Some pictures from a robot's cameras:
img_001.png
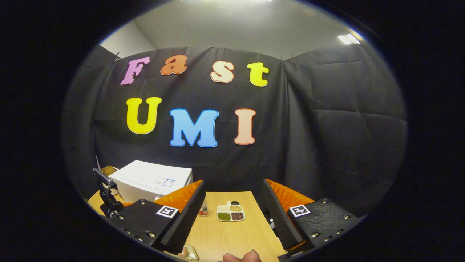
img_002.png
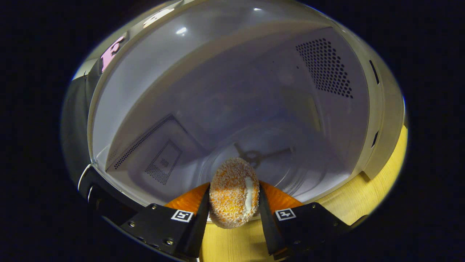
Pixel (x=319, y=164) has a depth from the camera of 12 centimetres.
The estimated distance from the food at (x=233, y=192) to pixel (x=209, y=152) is 22 centimetres.
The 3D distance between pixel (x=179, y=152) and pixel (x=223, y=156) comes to 12 centimetres.
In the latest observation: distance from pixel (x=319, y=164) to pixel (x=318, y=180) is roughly 3 centimetres
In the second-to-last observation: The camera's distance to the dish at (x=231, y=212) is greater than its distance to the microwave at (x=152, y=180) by 9 centimetres.
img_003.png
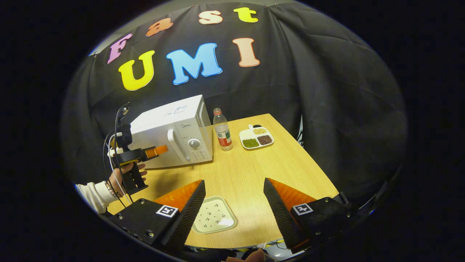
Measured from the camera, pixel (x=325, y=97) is 50 centimetres away.
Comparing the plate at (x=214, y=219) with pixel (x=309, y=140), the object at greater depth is pixel (x=309, y=140).
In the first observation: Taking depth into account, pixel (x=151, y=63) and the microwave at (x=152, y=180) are 103 centimetres apart.
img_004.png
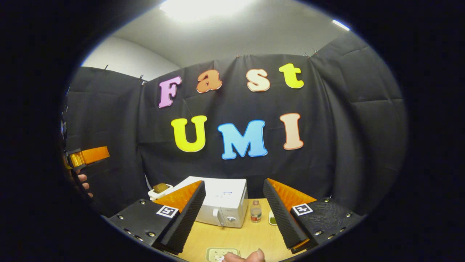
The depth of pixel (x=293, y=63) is 78 centimetres.
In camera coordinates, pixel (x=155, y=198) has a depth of 52 centimetres.
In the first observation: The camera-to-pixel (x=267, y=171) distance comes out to 85 centimetres.
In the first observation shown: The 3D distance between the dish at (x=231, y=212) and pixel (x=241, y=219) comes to 8 centimetres.
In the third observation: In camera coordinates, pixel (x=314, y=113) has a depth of 60 centimetres.
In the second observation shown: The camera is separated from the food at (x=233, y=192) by 10 centimetres.
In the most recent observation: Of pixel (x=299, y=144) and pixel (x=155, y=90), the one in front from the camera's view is pixel (x=299, y=144).
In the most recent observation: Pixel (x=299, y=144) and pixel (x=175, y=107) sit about 106 centimetres from each other.
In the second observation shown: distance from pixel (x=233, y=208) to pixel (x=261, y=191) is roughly 4 centimetres
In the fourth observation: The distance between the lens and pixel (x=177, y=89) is 92 centimetres.
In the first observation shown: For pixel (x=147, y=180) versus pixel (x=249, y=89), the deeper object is pixel (x=249, y=89).
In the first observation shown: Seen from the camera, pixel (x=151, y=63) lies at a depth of 63 centimetres.
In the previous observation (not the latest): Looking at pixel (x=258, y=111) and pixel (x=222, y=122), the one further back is pixel (x=258, y=111).
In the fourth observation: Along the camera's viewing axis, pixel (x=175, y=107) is 90 centimetres out.
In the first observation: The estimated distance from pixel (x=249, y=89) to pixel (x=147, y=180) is 95 centimetres.
